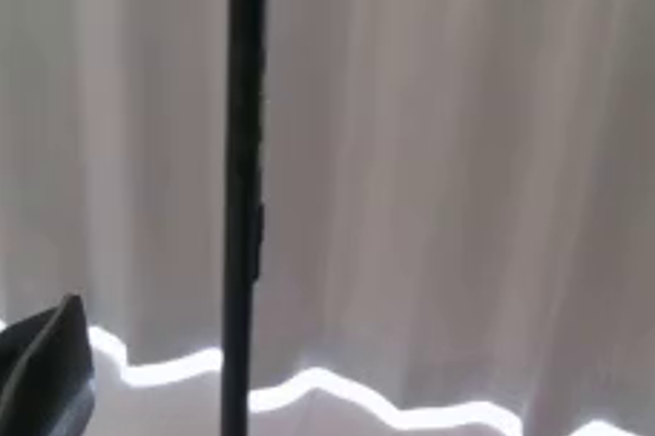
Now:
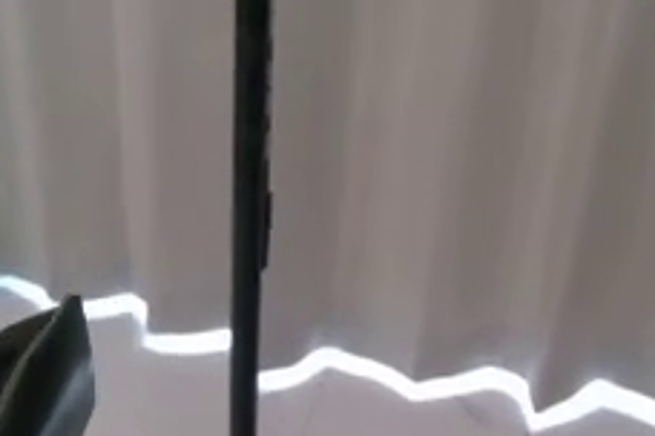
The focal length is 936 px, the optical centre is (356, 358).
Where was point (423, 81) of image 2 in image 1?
[414, 92]
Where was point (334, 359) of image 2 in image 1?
[322, 381]
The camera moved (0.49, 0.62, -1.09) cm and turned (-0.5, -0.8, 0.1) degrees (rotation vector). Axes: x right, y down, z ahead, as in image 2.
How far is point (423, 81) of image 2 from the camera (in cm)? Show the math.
Match in image 1: (414, 92)
Lens distortion: small
Corrected for the turn = (414, 92) rotated by (0.5, 0.8, -0.1) degrees = (427, 83)
Parallax in x = 427 − 423 = 4 px, too small to triangulate
Depth by eye ≈ 122.8 cm
